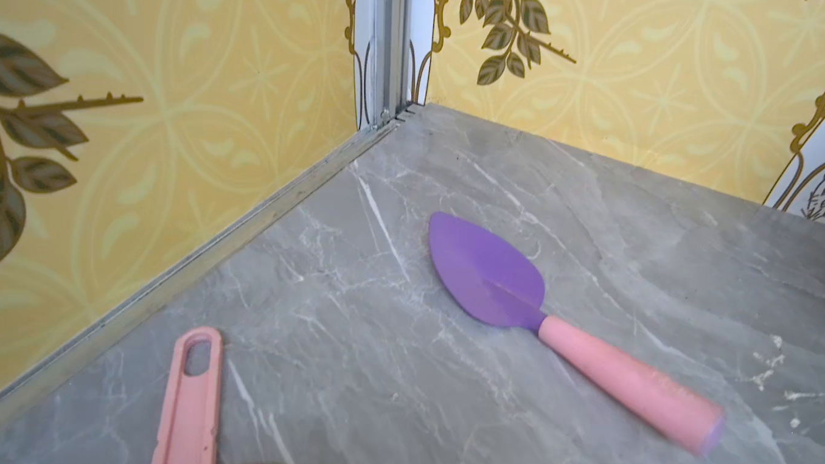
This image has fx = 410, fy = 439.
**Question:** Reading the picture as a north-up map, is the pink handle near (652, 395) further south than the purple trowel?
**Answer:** yes

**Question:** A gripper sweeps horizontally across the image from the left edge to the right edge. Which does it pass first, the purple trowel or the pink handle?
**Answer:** the purple trowel

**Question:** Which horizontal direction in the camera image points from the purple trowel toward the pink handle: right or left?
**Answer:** right

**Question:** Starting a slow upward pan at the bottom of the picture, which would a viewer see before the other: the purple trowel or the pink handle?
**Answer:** the pink handle

